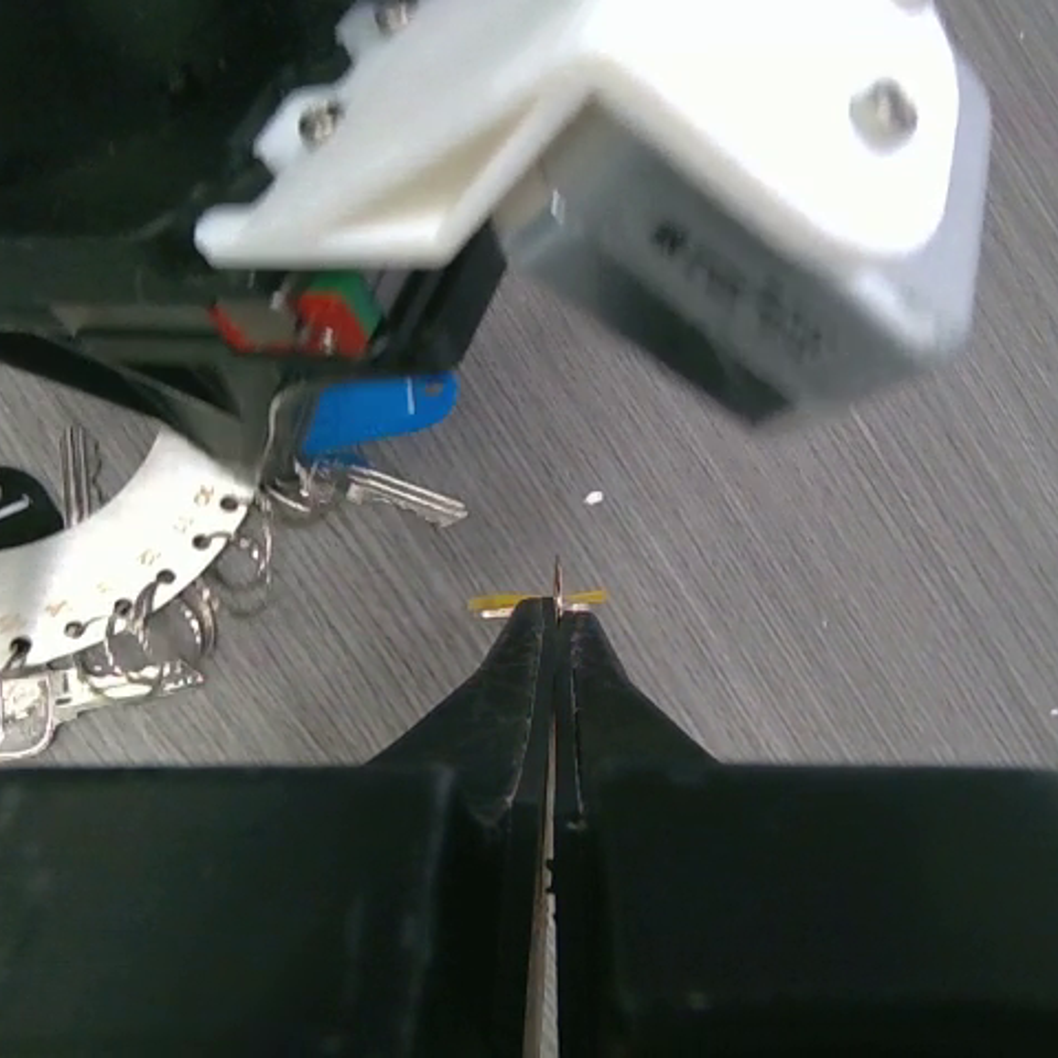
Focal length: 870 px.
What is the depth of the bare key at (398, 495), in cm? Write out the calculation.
Real size ≈ 3.4 cm
Edge pixels: (341, 479), (466, 515)
Size in pixels = sqrt((466 - 341)^2 + (515 - 479)^2) = 130 px
Depth = focal length * real size / size in pixels = 870 * 3.4 / 130 = 22.8 cm
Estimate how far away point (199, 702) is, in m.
0.211
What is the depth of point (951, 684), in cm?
27.3
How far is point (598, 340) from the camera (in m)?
0.255
